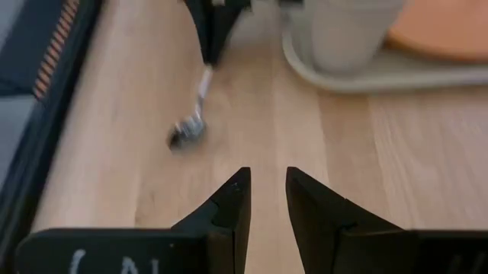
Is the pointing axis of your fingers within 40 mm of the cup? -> no
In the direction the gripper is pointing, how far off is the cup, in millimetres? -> about 105 mm
